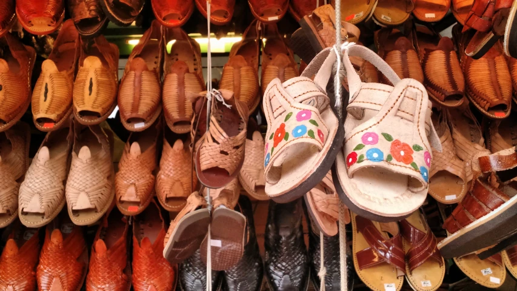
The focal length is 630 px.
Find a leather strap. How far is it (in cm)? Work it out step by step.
Location: (379, 247)
Endpoints: (355, 219), (405, 270)
Size in the image = √((405 − 355)² + (270 − 219)²) = 71 px
True size ≈ 13.0 cm
Depth = focal length × true size / size in the image = 630 × 13.0 / 71 = 115.4 cm
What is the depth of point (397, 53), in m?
1.196
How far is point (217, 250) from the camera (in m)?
0.991
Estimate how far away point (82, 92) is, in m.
1.147
